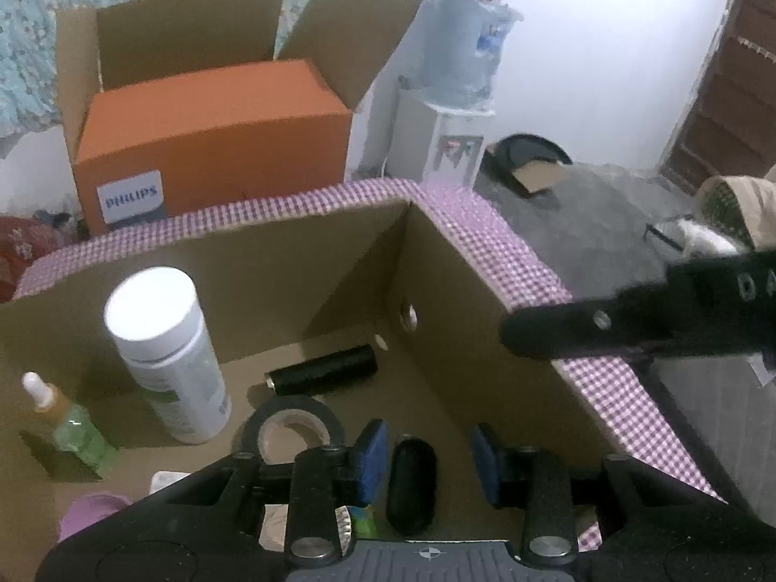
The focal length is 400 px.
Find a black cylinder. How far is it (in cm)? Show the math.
Position in the image: (323, 370)
Edges: (317, 357), (327, 392)
Size in pixels = √((327 - 317)² + (392 - 357)²) = 36 px
Actual size ≈ 2.4 cm
Distance from the camera = focal length × actual size / size in pixels = 400 × 2.4 / 36 = 26.7 cm
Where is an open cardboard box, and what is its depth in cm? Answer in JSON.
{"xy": [474, 305], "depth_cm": 21.9}
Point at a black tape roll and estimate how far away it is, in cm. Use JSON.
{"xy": [293, 431], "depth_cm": 23.7}
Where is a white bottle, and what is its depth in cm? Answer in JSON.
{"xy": [167, 359], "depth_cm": 15.9}
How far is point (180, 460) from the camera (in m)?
0.21
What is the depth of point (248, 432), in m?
0.22
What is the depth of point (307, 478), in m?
0.09
